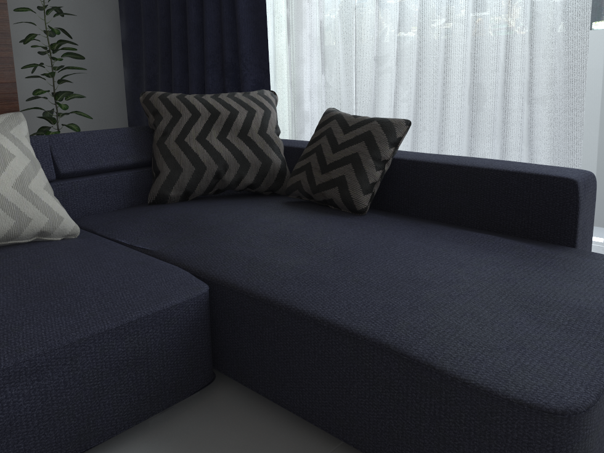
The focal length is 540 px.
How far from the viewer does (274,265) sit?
1.42 meters

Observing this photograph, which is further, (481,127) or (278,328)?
(481,127)

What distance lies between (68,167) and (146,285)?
2.75 feet

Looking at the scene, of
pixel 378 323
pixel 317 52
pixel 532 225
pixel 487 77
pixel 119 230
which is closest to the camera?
pixel 378 323

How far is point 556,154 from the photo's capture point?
220 cm

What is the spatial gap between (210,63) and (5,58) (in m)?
1.19

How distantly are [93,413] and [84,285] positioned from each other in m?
0.30

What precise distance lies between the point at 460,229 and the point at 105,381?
1104 millimetres

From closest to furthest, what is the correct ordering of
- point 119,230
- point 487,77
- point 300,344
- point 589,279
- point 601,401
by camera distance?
1. point 601,401
2. point 300,344
3. point 589,279
4. point 119,230
5. point 487,77

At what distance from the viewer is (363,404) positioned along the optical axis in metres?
1.14

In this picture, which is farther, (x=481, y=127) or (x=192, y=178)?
(x=481, y=127)

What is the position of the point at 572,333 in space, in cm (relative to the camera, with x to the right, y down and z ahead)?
(53, 21, 110)

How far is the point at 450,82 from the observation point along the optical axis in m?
2.42

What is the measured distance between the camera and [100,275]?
1395 millimetres

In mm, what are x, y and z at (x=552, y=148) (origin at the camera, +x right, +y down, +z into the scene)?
(1026, -320, 2205)

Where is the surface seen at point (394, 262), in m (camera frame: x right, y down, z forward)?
(0.24, 0.09, 1.41)

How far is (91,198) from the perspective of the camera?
6.62 feet

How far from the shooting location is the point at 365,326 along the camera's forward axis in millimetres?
1124

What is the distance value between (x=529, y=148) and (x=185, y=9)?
7.98 feet

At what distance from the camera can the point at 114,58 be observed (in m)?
4.08

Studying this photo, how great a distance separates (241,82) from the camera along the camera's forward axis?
324cm

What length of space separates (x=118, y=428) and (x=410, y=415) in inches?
25.1

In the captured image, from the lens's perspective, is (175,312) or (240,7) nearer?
(175,312)
